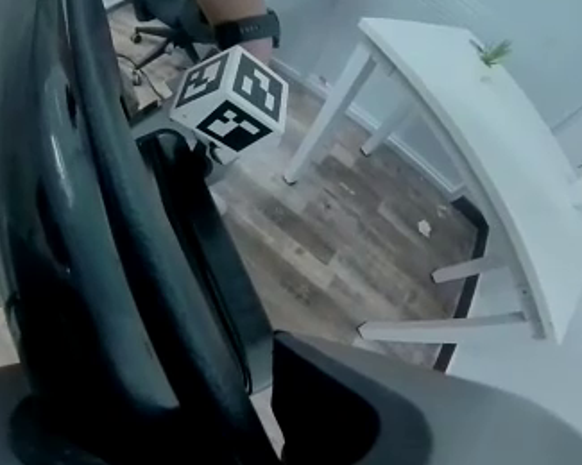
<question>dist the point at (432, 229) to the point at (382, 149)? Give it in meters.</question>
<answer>0.511 meters</answer>
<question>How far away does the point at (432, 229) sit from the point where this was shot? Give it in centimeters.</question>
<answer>144.7 centimeters</answer>
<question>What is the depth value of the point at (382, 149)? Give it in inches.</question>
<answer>59.2 inches</answer>
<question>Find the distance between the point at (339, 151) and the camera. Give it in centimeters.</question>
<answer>139.3 centimeters</answer>
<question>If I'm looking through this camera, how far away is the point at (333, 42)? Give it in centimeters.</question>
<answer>120.3 centimeters</answer>
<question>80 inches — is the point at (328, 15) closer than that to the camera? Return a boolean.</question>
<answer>true</answer>
